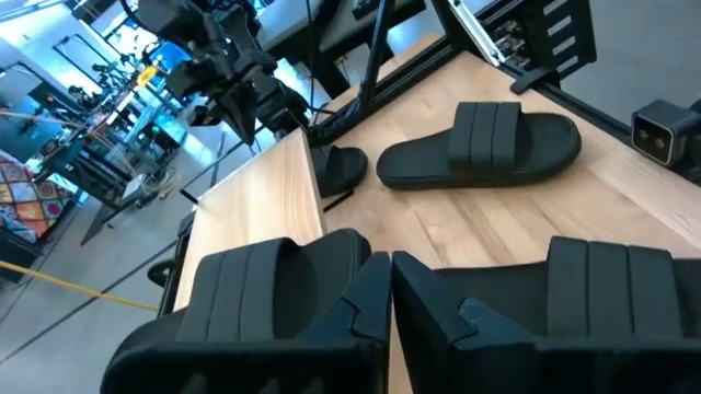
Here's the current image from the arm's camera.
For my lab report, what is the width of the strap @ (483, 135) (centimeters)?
7.2 centimeters
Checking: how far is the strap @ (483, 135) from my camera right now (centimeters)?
41.1 centimeters
